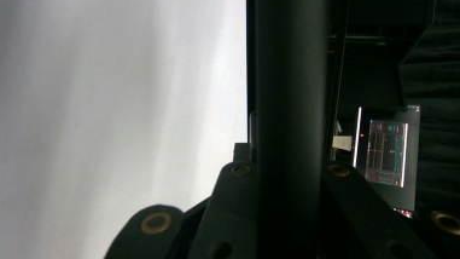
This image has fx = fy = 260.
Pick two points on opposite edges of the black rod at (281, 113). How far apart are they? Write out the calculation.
Physical span ≈ 1.3 cm
Opposite edges: (257, 113), (322, 113)
Span in the image = 322 - 257 = 65 px
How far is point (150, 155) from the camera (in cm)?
17.4
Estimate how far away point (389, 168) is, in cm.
152.0
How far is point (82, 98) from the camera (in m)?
0.124
